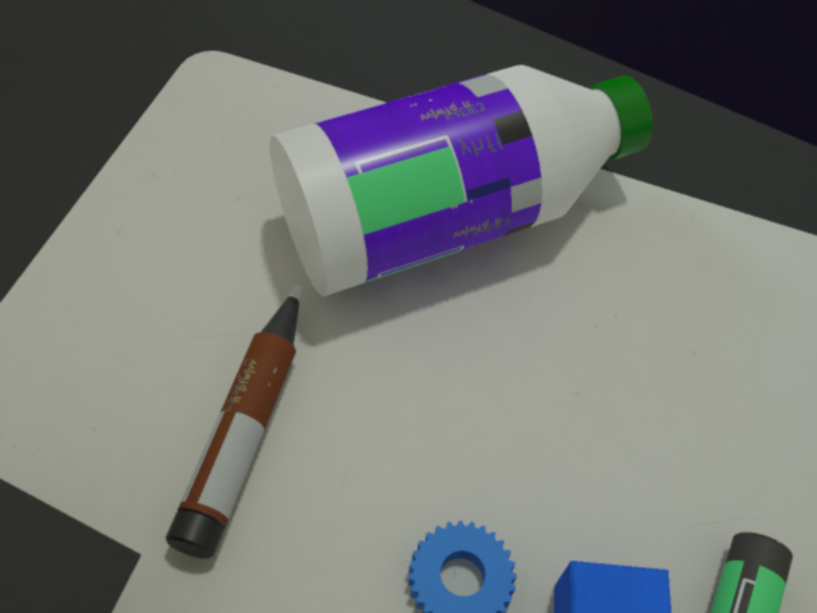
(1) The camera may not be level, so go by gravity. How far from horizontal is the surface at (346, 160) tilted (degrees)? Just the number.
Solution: 11
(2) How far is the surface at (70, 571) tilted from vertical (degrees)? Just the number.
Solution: 51
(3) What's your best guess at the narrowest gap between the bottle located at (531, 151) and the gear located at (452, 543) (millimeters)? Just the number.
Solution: 88
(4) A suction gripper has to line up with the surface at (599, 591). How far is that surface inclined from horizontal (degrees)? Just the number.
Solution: 0
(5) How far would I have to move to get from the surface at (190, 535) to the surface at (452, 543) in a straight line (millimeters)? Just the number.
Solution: 80
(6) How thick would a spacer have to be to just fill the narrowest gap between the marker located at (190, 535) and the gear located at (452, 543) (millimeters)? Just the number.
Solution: 59
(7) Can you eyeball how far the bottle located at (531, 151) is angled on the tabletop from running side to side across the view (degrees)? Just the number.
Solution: 23
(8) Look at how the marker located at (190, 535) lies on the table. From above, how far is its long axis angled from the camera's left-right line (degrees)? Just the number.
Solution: 74
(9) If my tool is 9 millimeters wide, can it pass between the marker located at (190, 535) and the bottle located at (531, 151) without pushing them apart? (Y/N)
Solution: N
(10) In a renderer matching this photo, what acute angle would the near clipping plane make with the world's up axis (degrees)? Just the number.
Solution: 58
